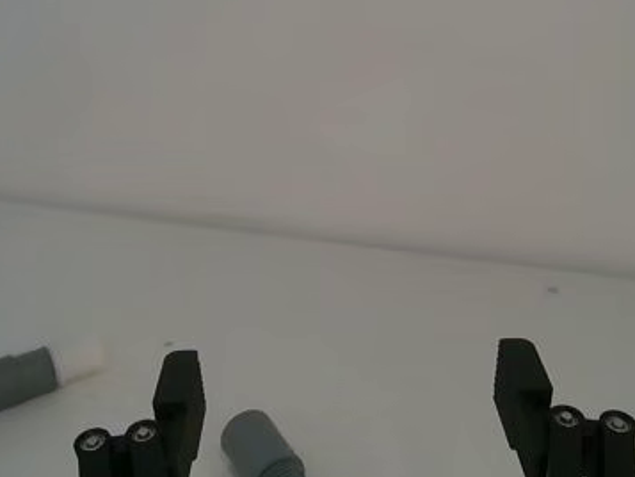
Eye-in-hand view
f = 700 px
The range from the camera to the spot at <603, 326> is 18 in.
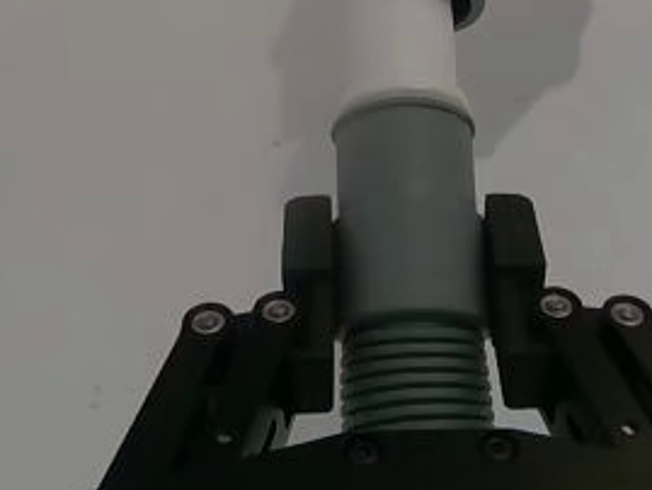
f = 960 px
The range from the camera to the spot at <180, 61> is 14 in.
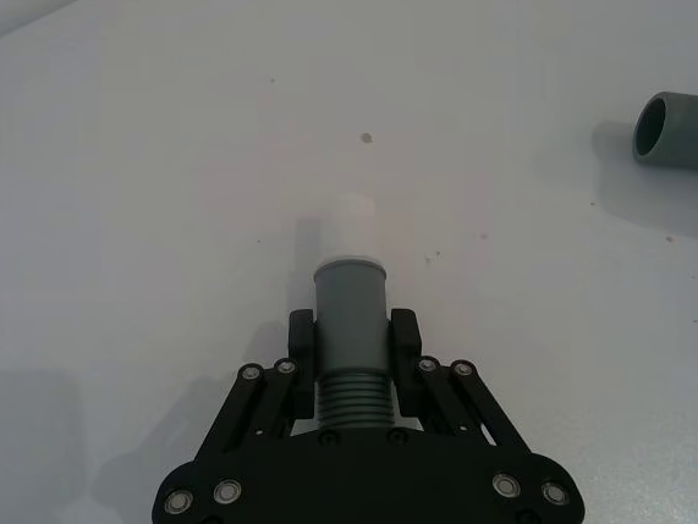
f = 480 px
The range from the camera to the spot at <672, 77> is 11 in.
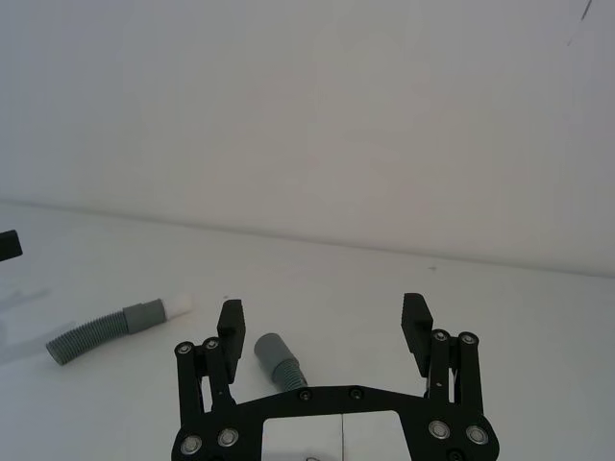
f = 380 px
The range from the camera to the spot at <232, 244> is 22 in.
